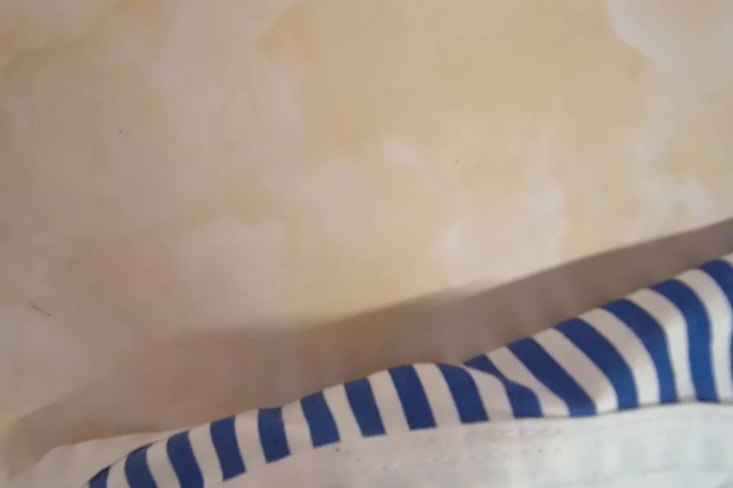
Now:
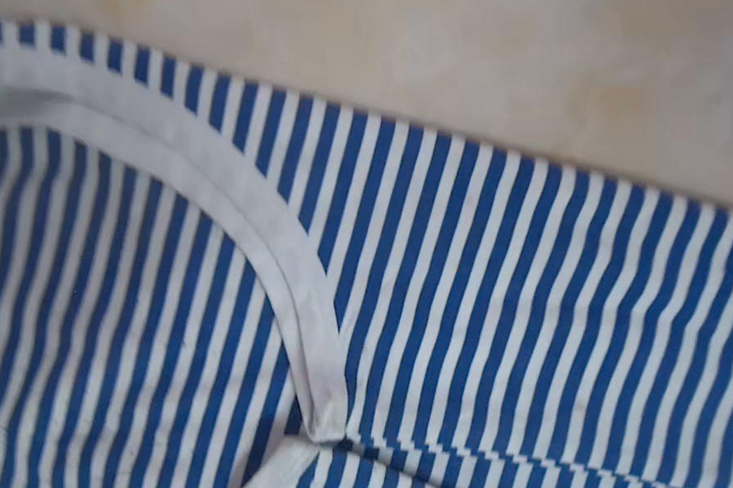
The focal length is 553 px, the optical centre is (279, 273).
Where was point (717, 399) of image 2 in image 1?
out of view
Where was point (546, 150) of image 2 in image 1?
out of view
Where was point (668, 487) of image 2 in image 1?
out of view
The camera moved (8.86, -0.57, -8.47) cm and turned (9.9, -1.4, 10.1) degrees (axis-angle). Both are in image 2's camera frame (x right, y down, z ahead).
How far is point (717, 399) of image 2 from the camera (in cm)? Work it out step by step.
Same point in image 1: out of view, so can't triangulate
Depth ≈ 19.1 cm
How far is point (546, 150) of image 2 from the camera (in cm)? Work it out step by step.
Same point in image 1: out of view, so can't triangulate
Depth ≈ 18.7 cm
